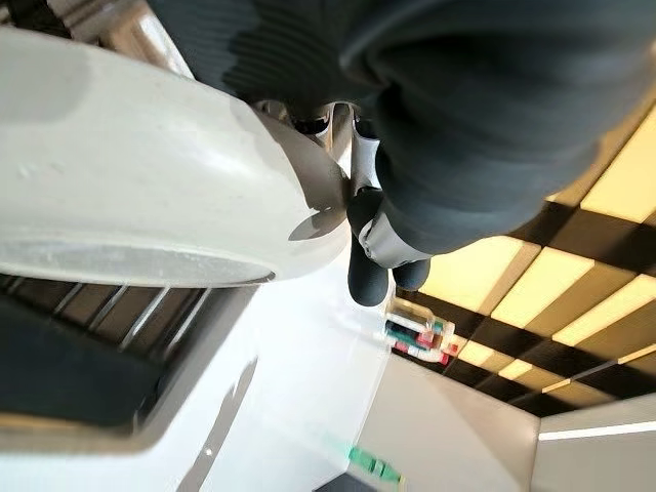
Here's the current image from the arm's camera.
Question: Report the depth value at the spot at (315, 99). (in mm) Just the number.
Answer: 88

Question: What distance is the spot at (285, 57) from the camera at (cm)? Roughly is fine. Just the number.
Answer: 7

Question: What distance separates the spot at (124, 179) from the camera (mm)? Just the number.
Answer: 73

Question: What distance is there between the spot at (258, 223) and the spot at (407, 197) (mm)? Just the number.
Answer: 50

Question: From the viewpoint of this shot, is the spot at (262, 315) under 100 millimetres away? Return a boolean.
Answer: false

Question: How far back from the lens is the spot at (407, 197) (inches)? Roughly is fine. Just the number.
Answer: 3

